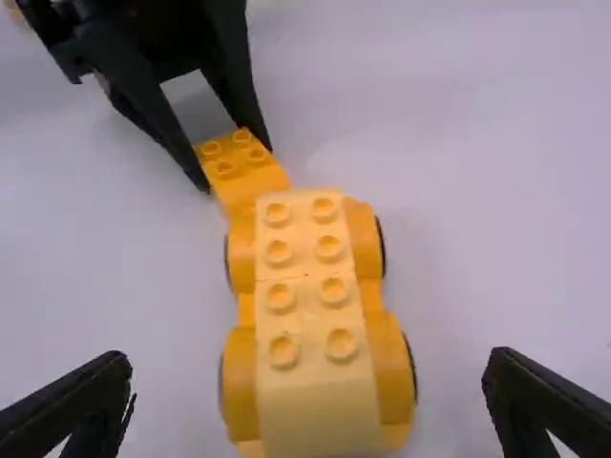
Query: Which way in the frame, right or left, does the small yellow plastic block at column 242, row 171 need to be nudged to align with the gripper?
Result: right
Query: Which is true of the small yellow plastic block at column 242, row 171 compared with the yellow assembly: it is farther from the camera, or it is closer to the camera?
Result: farther
Query: On screen, must the small yellow plastic block at column 242, row 171 move down or up to reach the yellow assembly?
Result: down
